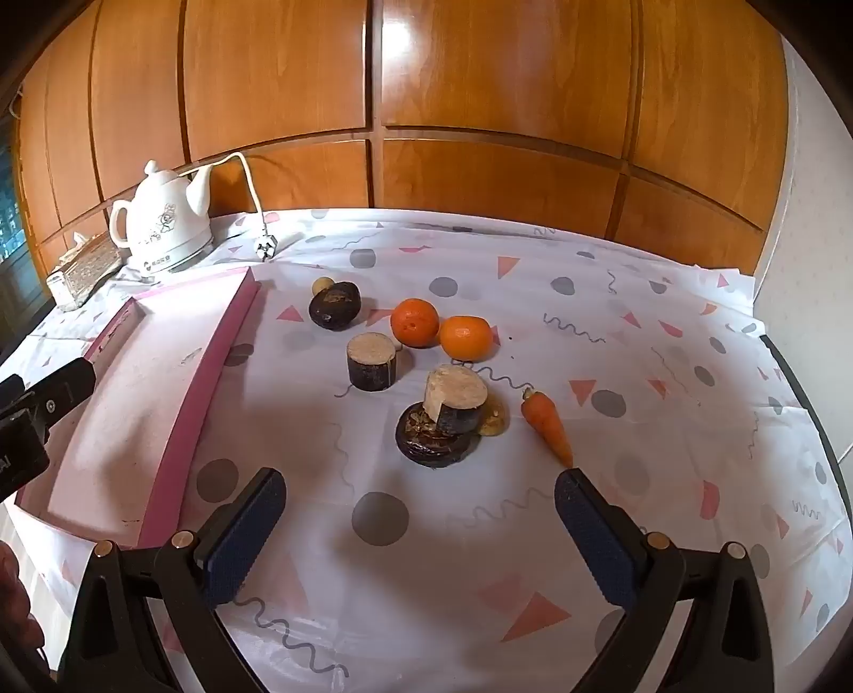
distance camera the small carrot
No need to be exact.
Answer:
About 0.20 m
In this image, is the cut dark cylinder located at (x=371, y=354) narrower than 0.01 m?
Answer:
No
